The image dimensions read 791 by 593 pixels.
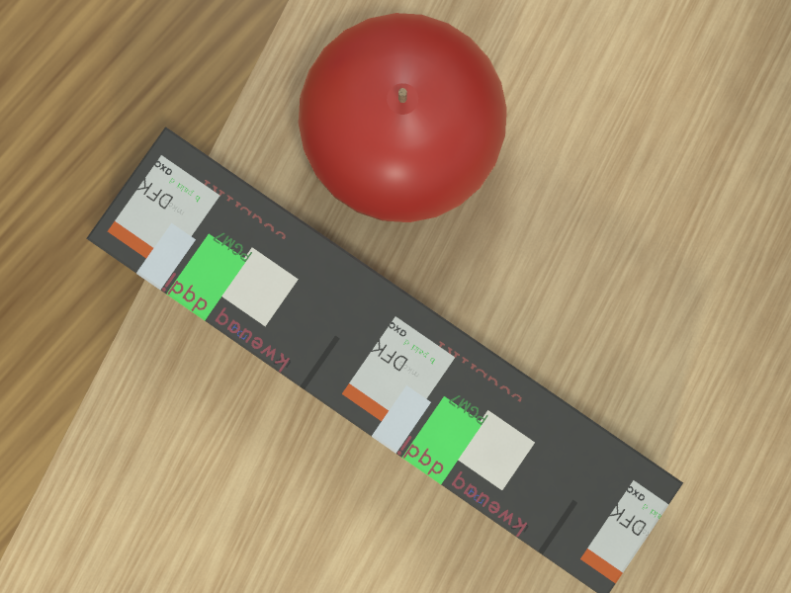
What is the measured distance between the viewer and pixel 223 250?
0.505 meters

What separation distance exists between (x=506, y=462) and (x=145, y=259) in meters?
0.133

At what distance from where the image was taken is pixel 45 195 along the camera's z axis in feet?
1.792

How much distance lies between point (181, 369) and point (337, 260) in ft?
0.249

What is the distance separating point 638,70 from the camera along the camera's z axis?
549 mm

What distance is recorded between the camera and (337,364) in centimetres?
50.3

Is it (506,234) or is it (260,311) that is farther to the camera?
(506,234)

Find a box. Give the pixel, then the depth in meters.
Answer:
(386, 362), 0.503 meters

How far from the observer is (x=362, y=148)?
0.488 metres

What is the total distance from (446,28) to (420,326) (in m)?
0.096

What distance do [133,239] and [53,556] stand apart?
11.7cm

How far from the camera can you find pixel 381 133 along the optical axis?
1.591ft

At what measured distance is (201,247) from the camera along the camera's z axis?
506mm

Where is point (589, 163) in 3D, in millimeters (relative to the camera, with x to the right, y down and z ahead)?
(68, -46, 546)

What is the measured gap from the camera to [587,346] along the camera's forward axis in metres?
0.541

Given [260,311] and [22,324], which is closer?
[260,311]

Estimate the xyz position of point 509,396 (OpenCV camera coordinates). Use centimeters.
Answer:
(3.7, 3.2, 50.2)
